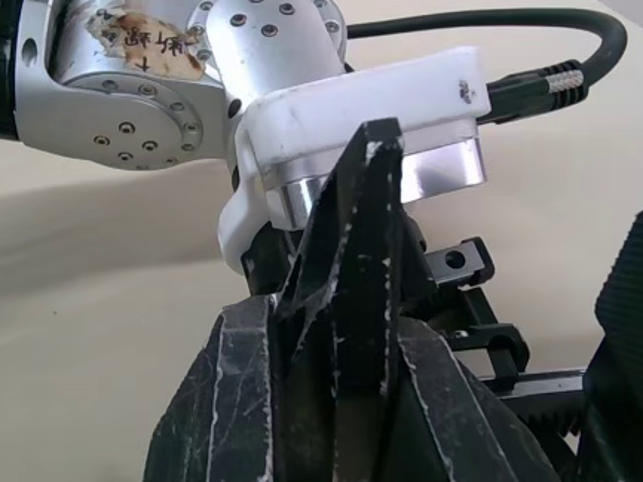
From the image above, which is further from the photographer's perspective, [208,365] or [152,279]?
[152,279]

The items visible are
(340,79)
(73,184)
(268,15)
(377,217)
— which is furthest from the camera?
(73,184)

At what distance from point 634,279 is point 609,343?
16 millimetres

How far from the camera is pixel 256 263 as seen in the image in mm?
152

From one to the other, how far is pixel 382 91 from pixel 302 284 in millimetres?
58

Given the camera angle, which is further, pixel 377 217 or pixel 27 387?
pixel 27 387

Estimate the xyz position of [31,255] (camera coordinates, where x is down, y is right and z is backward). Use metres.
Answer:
(0.007, -0.123, -0.238)

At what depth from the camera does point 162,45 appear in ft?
0.621

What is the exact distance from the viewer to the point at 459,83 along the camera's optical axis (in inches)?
4.73

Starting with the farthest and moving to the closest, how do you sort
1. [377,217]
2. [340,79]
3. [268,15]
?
1. [268,15]
2. [340,79]
3. [377,217]

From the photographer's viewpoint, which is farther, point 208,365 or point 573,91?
point 573,91

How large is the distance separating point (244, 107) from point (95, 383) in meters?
0.106

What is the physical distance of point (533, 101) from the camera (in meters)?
0.131

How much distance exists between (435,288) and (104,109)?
0.399 feet

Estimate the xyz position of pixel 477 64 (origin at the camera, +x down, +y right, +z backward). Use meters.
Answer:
(-0.036, 0.032, -0.121)

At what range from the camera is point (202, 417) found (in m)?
0.063

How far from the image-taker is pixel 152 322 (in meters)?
0.213

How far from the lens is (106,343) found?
0.207 metres

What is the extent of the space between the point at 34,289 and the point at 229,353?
0.186 metres

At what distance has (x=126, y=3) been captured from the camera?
19.1cm

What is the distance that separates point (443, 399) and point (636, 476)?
0.191 feet

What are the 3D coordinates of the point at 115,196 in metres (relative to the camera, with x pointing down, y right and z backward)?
(-0.020, -0.095, -0.263)

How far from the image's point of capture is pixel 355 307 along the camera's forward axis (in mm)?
67
